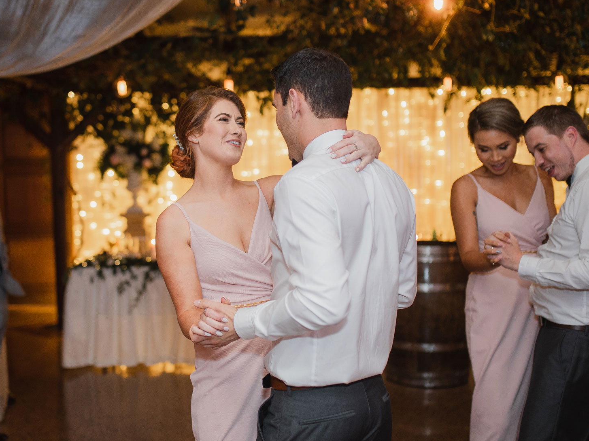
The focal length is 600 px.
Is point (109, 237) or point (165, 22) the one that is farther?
point (109, 237)

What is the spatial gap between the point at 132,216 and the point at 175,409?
238cm

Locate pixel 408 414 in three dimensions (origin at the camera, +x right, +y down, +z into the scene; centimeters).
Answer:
(69, 119, 368)

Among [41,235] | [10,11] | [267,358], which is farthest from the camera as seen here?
[41,235]

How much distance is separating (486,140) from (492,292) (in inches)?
24.5

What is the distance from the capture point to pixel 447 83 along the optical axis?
6271 millimetres

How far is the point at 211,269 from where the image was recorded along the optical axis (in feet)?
5.63

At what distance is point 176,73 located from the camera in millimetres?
5937

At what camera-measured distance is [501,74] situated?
6.38 m

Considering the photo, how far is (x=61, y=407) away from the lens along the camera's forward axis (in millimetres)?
3825

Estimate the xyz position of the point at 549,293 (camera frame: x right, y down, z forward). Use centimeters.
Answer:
(85, 25, 204)

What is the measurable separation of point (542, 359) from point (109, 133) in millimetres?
5834

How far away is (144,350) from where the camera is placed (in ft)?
14.9

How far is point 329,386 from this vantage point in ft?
4.26

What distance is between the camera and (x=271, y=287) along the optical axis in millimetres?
1813

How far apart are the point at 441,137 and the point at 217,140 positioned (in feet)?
22.1

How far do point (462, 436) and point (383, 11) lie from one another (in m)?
3.29

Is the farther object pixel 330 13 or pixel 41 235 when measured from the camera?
pixel 41 235

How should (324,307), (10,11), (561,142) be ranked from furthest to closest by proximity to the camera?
(10,11), (561,142), (324,307)

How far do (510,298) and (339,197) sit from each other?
150 cm

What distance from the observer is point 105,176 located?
7802 millimetres

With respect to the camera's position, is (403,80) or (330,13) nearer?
(330,13)

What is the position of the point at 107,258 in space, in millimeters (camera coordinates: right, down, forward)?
(-1455, 299, 4569)
